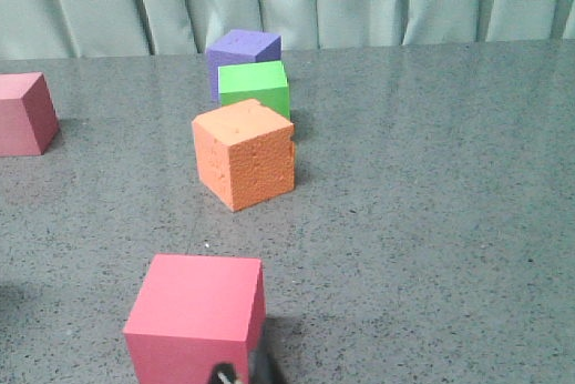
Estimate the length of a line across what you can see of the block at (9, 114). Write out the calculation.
Real size ≈ 7.9 cm
Opposite edges: (7, 75), (12, 156)
Size in pixels = √((12 − 7)² + (156 − 75)²) = 81 px
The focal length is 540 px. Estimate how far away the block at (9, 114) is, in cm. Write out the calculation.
Distance from the camera = focal length × real size ÷ size in pixels = 540 × 7.9 ÷ 81 = 52.7 cm
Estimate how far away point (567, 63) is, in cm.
61.3
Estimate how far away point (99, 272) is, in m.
0.398
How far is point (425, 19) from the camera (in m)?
0.677
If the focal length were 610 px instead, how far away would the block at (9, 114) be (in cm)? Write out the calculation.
Distance from the camera = focal length × real size ÷ size in pixels = 610 × 7.9 ÷ 81 = 59.5 cm
